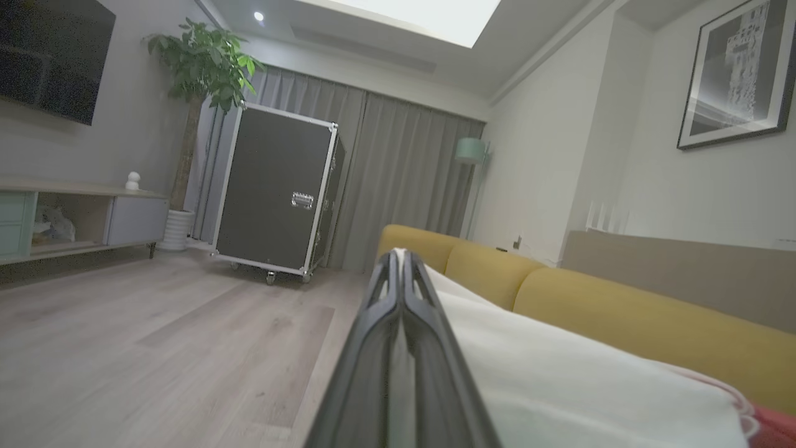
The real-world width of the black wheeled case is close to 0.73 meters.
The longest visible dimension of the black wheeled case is 1.17 meters.
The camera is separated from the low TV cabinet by 1.75 meters.
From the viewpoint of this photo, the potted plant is 2.34 meters away.
